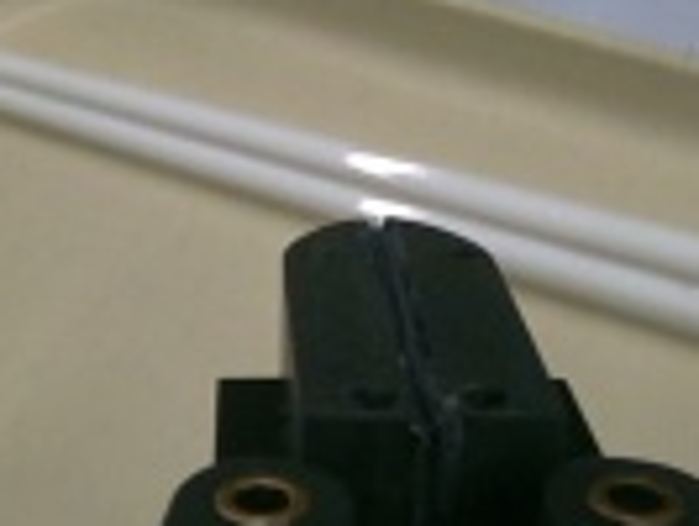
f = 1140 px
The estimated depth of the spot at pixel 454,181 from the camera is 16.3 cm.
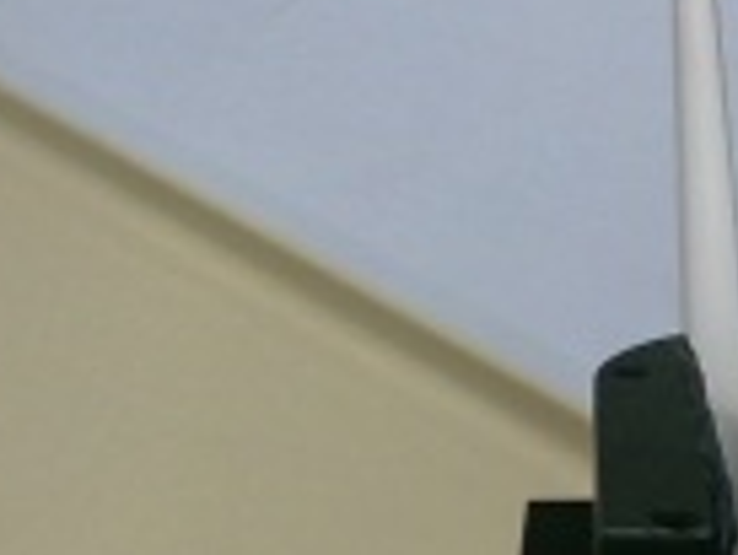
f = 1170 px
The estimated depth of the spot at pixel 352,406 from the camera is 27.5 cm.
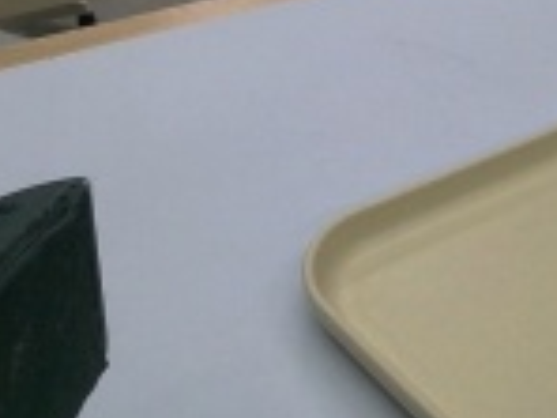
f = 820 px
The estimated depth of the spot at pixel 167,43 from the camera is 42.8 cm.
